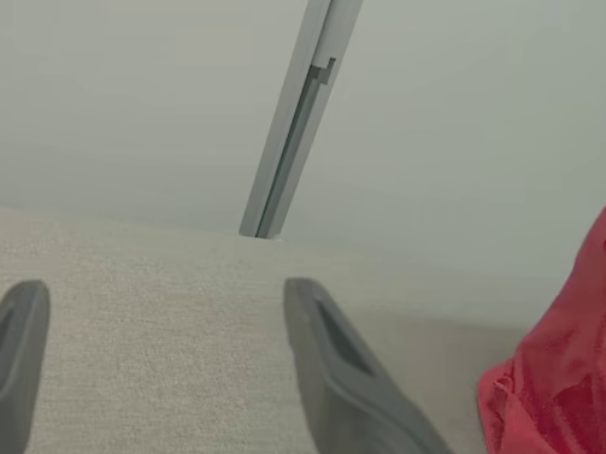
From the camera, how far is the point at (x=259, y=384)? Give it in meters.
Roughly 0.313m from the viewpoint.
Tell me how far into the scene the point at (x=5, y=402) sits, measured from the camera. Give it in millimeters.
It's roughly 71mm from the lens.
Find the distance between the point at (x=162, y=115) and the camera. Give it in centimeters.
71.6cm.
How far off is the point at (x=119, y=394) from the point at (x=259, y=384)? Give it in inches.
Straight line: 3.0in.
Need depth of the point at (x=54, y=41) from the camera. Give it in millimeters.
It's about 630mm away.
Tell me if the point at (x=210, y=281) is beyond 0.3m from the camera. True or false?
True
